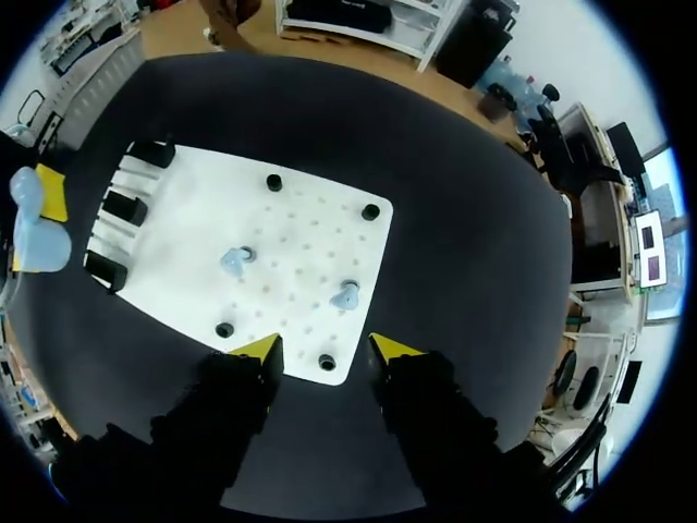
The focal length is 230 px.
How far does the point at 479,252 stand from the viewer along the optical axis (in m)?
0.205

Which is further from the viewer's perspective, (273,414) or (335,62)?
(335,62)

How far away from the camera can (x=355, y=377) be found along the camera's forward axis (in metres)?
0.171

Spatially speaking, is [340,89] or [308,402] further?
[340,89]

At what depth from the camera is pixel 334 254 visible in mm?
179

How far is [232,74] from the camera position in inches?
7.93

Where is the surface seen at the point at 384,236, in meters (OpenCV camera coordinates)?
(0.042, -0.014, 0.186)

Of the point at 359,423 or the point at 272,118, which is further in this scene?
the point at 272,118

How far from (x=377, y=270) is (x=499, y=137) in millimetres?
1782

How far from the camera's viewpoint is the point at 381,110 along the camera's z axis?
215mm

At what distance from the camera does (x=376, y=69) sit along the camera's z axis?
114.9cm

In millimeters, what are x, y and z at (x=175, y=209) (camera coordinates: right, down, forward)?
(-138, -39, 165)

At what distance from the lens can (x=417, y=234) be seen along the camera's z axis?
0.196 metres

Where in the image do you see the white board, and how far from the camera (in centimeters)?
(317,208), 18.2 centimeters

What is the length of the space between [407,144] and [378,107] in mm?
57

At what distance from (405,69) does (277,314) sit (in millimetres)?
1795

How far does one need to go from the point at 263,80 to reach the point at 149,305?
0.874 feet

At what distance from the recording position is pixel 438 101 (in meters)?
1.166
